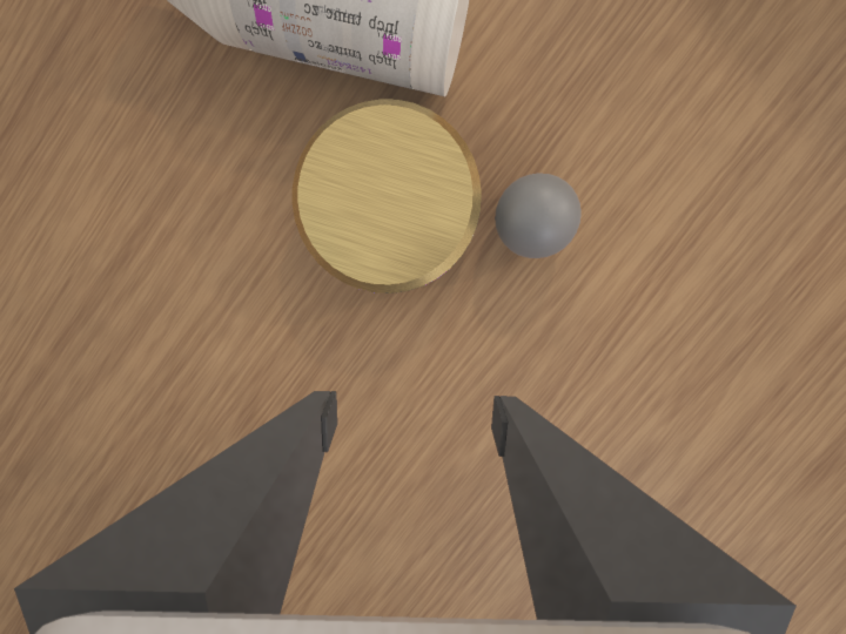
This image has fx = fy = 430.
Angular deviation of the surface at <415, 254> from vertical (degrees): 90°
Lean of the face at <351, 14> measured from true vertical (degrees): 56°
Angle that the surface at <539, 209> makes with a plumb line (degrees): 82°
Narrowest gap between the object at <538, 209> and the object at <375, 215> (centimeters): 0.8 cm
